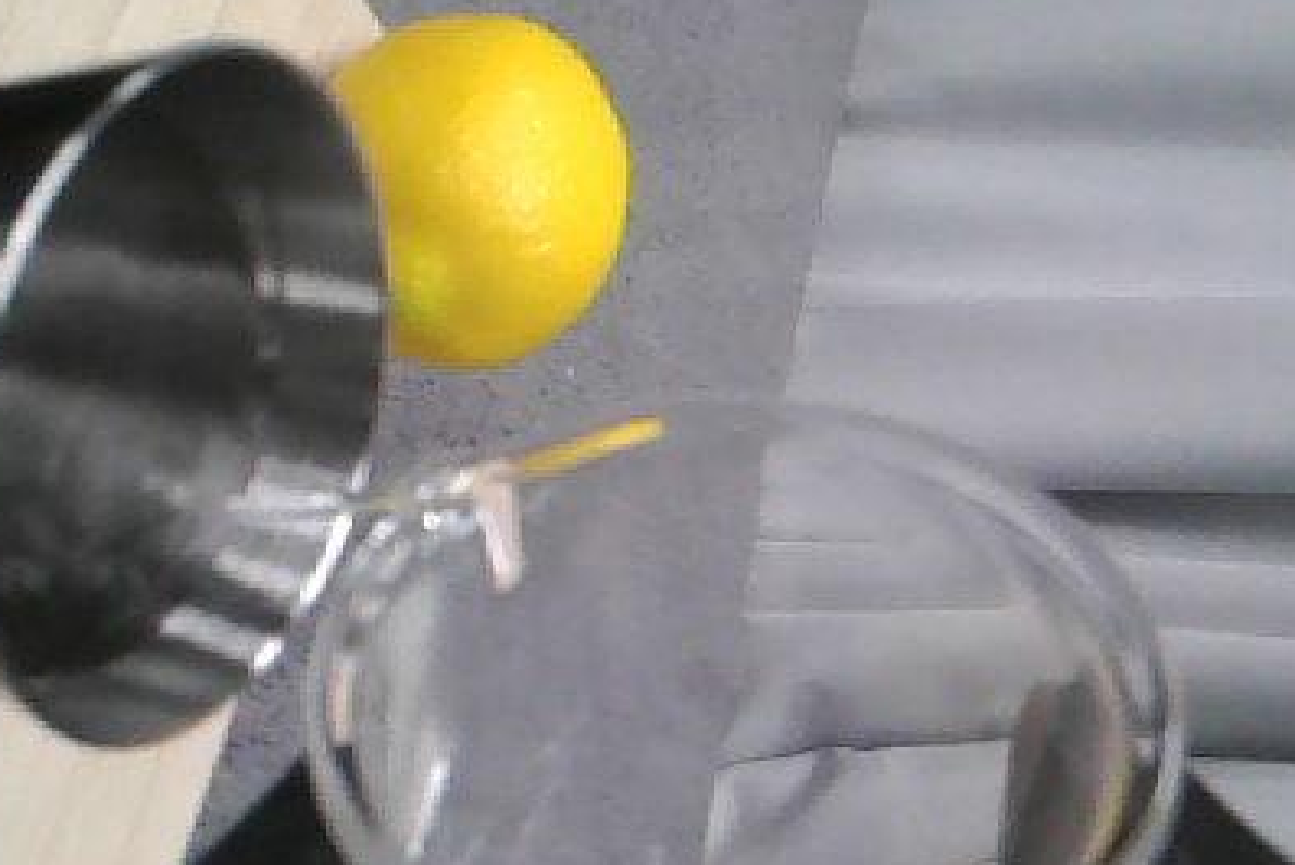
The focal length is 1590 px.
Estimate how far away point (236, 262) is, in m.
0.122
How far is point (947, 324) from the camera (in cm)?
69.6
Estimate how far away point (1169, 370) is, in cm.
65.1
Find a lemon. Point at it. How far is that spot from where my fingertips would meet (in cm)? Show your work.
Where the fingertips would meet: pixel (754, 806), depth ≈ 11.7 cm
Lemon: pixel (490, 132), depth ≈ 29.8 cm
Forward = object depth - fingertip depth = 29.8 - 11.7 = 18.1 cm
Right of the fingertips ≈ -4.8 cm
Down from the fingertips ≈ -7.7 cm
Straight-line distance = sqrt(forward^2 + right^2 + down^2) = sqrt(18.1^2 + (-4.8)^2 + (-7.7)^2) = 20.2 cm
